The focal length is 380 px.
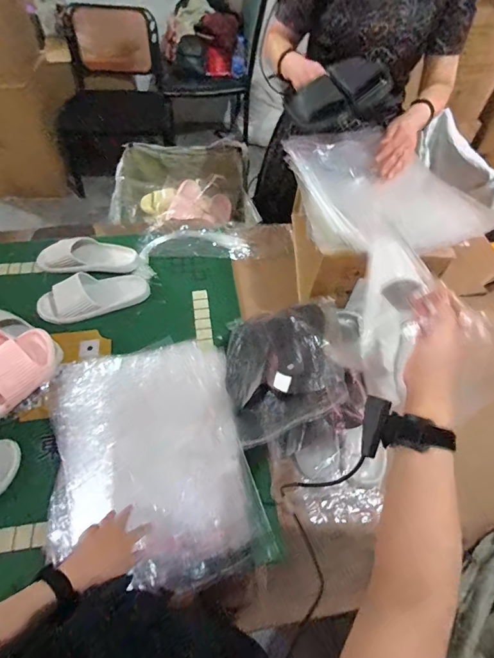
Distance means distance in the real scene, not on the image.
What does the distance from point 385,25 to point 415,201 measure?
0.410 meters

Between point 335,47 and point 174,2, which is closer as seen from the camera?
point 335,47

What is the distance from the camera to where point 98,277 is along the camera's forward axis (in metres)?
0.976

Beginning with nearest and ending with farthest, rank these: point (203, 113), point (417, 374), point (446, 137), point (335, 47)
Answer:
1. point (417, 374)
2. point (335, 47)
3. point (446, 137)
4. point (203, 113)

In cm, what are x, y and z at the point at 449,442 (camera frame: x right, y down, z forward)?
(21.0, 11.8, 39.8)

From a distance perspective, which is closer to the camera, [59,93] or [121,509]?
[121,509]

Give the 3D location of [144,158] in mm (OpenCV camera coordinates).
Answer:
(-345, -572, 1285)

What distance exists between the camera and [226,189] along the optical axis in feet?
4.285

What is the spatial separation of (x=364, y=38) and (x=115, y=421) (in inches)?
39.55

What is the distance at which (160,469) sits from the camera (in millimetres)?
718

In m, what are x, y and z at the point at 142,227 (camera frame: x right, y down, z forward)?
(-0.293, -0.283, 1.074)

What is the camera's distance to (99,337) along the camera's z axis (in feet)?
2.948

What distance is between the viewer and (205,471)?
71.8cm

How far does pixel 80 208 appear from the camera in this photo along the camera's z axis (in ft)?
6.398

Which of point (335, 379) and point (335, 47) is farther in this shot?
point (335, 47)

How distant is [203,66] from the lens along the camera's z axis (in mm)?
1904

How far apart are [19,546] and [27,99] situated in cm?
197.2

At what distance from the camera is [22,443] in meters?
0.758

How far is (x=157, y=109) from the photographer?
1986mm

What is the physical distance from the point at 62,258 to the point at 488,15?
5.481ft

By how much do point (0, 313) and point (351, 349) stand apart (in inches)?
30.38

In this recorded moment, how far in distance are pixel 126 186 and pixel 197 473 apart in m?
0.956

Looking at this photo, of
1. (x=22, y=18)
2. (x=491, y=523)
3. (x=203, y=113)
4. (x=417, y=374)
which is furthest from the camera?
(x=203, y=113)
